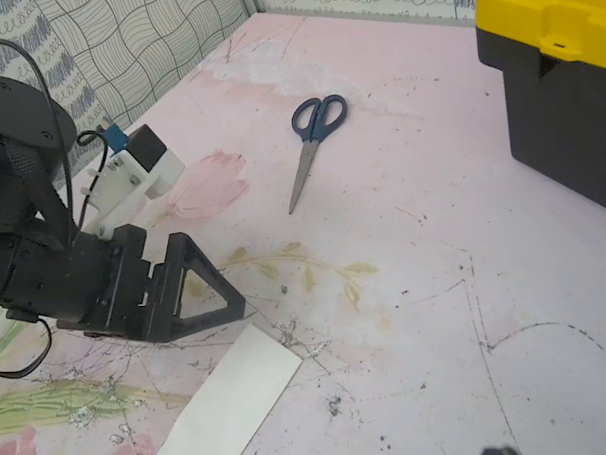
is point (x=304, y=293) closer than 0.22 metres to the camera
no
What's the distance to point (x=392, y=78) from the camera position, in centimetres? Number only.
58.6
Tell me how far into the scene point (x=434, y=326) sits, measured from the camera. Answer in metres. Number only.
0.371
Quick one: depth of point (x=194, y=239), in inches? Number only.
20.3
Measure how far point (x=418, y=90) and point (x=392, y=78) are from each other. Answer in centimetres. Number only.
4.6
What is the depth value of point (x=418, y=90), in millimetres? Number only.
553
